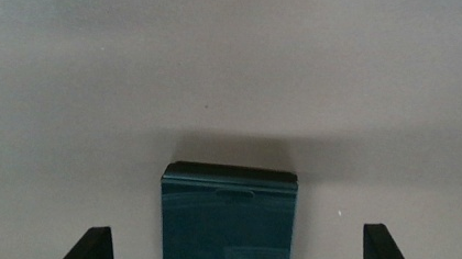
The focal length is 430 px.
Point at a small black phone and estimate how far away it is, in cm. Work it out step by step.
Position in the image: (229, 236)
Edges: (162, 230), (291, 243)
Apparent size = sqrt((291 - 162)**2 + (243 - 230)**2) = 130 px
Real size ~ 6.8 cm
Depth = focal length * real size / apparent size = 430 * 6.8 / 130 = 22.5 cm
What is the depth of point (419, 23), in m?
0.21
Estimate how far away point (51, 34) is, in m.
0.22
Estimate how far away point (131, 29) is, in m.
0.22
